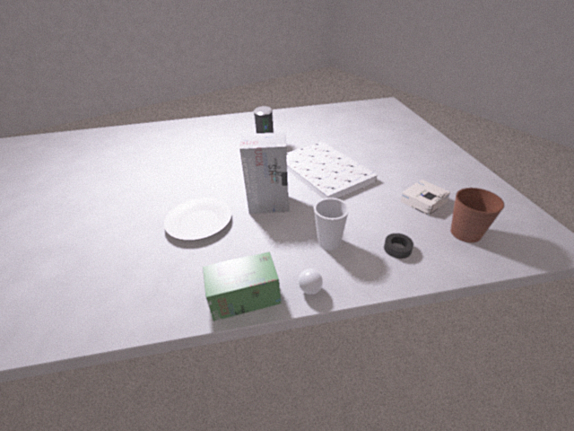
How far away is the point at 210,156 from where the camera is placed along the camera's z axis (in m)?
0.972

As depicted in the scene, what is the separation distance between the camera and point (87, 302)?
0.567 meters

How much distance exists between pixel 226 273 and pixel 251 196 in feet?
0.779

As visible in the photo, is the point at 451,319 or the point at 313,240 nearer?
the point at 313,240

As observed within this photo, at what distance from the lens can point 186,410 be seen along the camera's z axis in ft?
3.792

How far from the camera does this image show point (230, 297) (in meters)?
0.502

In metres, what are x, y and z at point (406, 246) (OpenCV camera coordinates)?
(0.231, 0.060, 0.617)

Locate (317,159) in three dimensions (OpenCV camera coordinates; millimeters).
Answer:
(86, -156, 887)

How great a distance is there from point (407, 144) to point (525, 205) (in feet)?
1.196

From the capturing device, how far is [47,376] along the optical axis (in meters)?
1.273

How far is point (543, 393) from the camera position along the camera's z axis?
3.784ft

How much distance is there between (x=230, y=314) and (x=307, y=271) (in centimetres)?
14.5

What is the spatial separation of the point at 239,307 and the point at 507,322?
4.497 ft

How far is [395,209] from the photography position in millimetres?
736

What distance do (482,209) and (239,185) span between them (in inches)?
22.05

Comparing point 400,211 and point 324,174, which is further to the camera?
point 324,174

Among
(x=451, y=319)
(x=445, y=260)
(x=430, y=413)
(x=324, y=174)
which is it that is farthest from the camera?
(x=451, y=319)

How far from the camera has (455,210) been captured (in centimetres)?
63.1

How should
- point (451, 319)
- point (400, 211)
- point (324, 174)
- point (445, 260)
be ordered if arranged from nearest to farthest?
point (445, 260) < point (400, 211) < point (324, 174) < point (451, 319)

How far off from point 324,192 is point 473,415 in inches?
39.19

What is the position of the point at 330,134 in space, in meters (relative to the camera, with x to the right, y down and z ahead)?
(0.144, -0.269, 1.061)

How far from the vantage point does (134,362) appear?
1.305 metres
